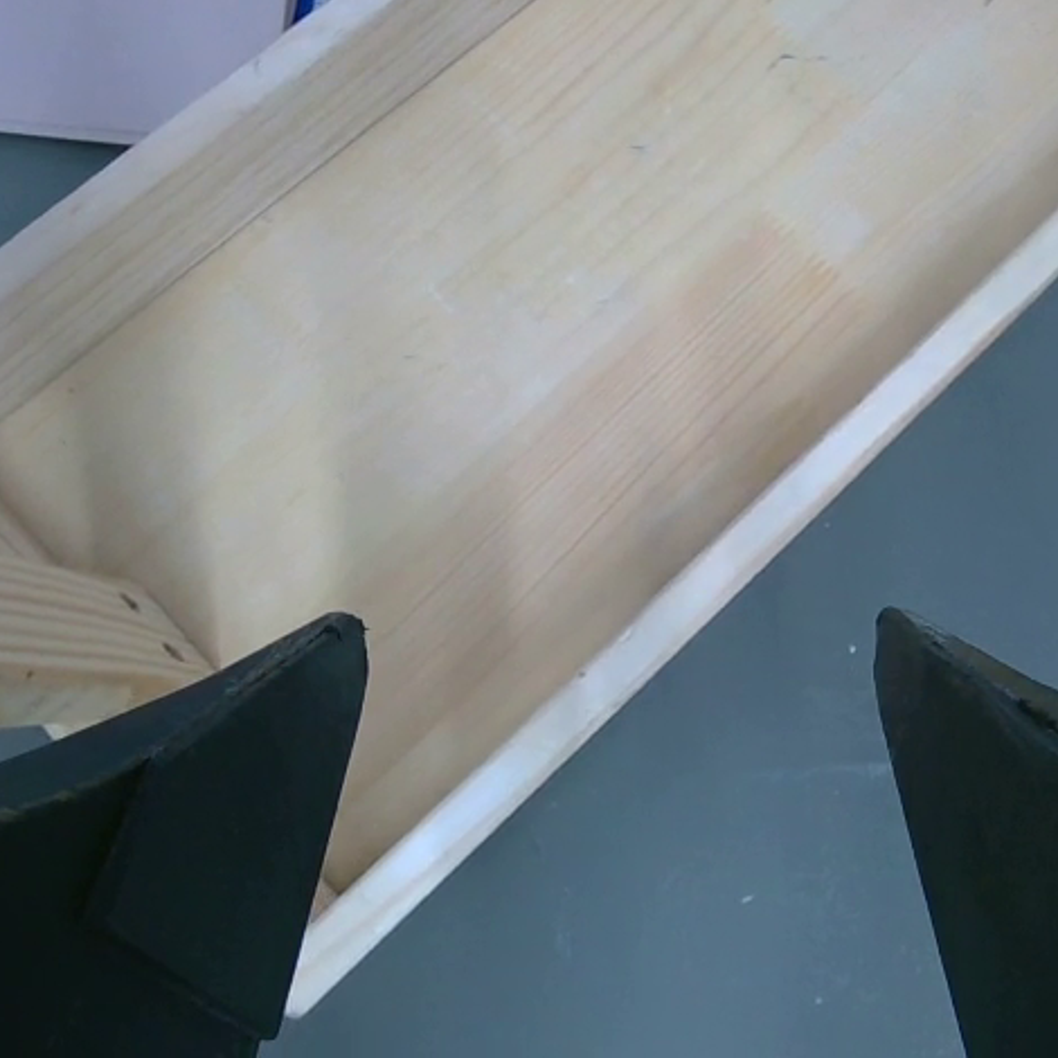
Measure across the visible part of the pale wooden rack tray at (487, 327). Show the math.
Real size ≈ 23.4 cm
Edge pixels: (289, 35), (785, 541)
Apparent size = sqrt((785 - 289)^2 + (541 - 35)^2) = 709 px
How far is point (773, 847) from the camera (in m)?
0.301
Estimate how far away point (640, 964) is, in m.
0.292
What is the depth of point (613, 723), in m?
0.306
